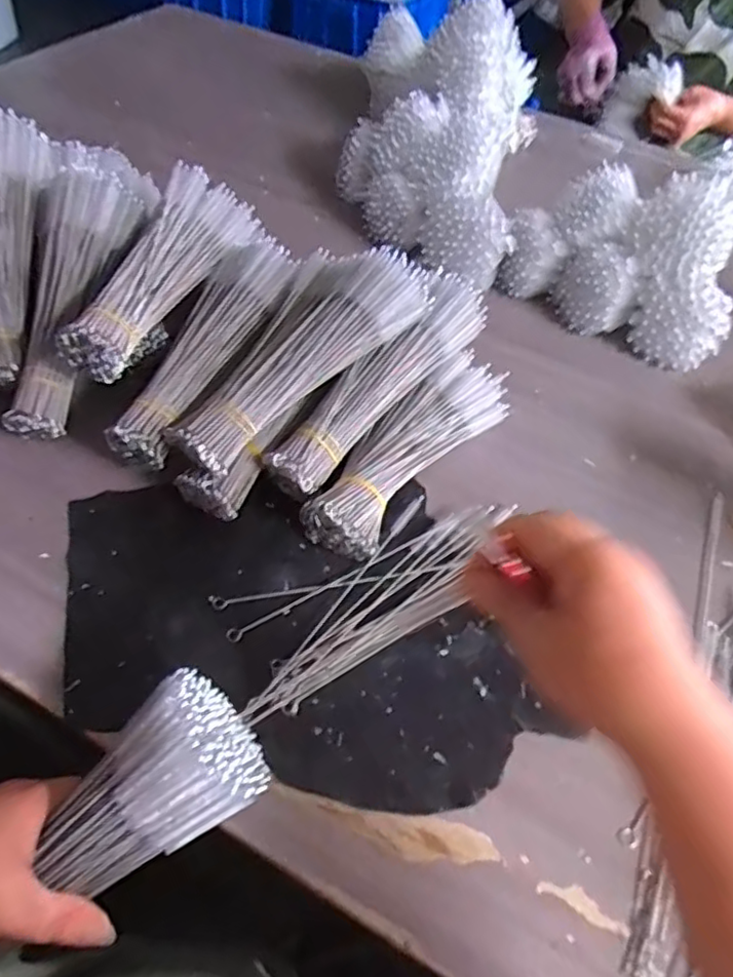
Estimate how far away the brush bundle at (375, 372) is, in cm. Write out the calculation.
Endpoints: (472, 287), (284, 491)
Actual span ≈ 24.0 cm
Span in the image = √((472 − 284)² + (491 − 287)²) = 277 px
Focal length ≈ 640 px
Distance from the camera = focal length × actual span ÷ span in the image = 640 × 24.0 ÷ 277 = 55.5 cm
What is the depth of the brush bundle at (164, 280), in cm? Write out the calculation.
Endpoints: (224, 185), (84, 372)
Actual span ≈ 20.3 cm
Span in the image = √((224 − 84)² + (372 − 185)²) = 234 px
Distance from the camera = focal length × actual span ÷ span in the image = 640 × 20.3 ÷ 234 = 55.5 cm
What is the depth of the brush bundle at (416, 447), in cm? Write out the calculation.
Endpoints: (489, 370), (320, 545)
Actual span ≈ 21.2 cm
Span in the image = √((489 − 320)² + (545 − 370)²) = 243 px
Distance from the camera = focal length × actual span ÷ span in the image = 640 × 21.2 ÷ 243 = 55.8 cm
